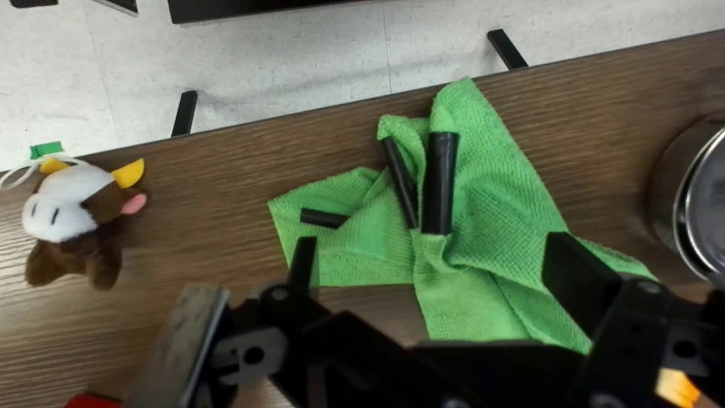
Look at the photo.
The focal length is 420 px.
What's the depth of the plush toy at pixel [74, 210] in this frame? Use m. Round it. The plush toy at pixel [74, 210] sits about 0.21 m away.
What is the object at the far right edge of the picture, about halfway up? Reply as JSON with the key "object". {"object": "round metal container"}
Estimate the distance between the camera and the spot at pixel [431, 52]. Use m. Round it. Maybe 0.97 m.
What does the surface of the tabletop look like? It has a dark brown wood-grain pattern.
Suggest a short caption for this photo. Robot gripper above a cluttered tabletop
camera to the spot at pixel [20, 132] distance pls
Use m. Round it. It's 0.95 m away.
